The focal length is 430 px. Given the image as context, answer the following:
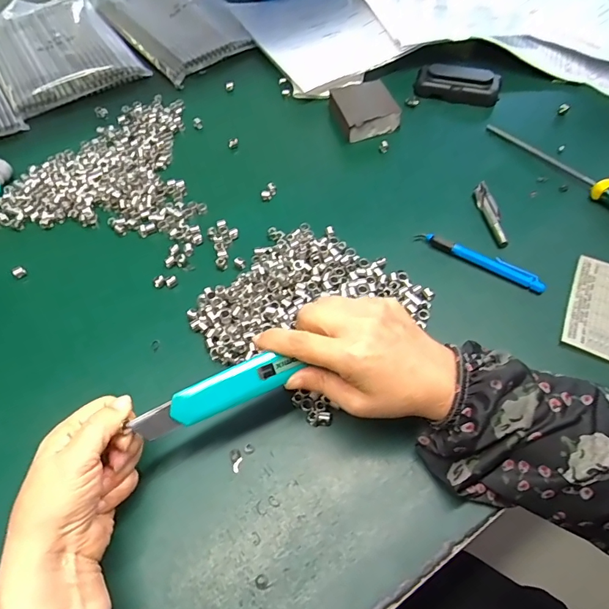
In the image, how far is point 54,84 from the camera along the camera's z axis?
59.8 cm

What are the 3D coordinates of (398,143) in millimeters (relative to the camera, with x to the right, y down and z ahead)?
(113, -194, 519)

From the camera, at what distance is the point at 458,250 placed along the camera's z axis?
42.3 centimetres

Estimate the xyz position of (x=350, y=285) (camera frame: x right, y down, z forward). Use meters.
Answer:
(0.043, -0.018, 0.404)

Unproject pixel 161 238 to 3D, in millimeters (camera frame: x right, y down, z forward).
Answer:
(-150, -70, 451)

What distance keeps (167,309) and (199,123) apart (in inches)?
10.99

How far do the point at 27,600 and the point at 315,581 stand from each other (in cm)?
16.6

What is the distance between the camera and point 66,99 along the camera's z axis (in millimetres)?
591

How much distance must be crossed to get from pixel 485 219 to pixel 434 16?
2.735ft

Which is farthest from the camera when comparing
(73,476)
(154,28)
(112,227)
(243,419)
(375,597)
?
(154,28)

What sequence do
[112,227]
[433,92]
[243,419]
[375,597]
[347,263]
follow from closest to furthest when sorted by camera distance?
[375,597] → [243,419] → [347,263] → [112,227] → [433,92]

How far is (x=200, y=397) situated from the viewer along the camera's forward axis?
0.940ft

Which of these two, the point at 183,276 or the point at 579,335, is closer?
the point at 579,335

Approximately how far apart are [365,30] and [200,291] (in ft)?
1.579

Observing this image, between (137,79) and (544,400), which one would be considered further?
(137,79)

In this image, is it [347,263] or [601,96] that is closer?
[347,263]

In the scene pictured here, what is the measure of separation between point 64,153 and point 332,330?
0.447 meters

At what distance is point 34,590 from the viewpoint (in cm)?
22.6

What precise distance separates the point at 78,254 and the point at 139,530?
0.934ft

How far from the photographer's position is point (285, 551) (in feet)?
0.970

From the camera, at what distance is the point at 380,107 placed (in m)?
0.529

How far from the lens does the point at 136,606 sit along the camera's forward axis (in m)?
0.276

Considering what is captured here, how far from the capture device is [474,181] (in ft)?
1.629
